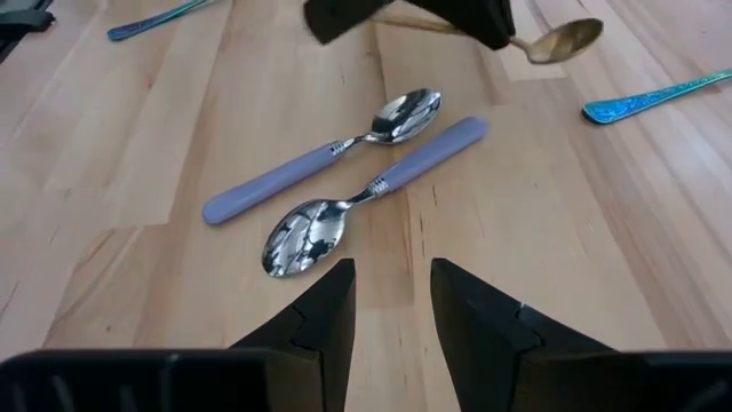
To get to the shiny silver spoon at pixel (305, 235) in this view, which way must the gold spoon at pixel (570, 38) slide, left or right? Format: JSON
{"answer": "left"}

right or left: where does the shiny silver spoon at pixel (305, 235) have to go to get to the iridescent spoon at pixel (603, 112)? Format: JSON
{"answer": "right"}

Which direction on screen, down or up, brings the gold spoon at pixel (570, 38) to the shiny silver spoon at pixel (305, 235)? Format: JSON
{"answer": "down"}

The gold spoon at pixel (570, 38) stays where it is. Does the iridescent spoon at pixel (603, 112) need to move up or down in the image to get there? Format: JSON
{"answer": "up"}

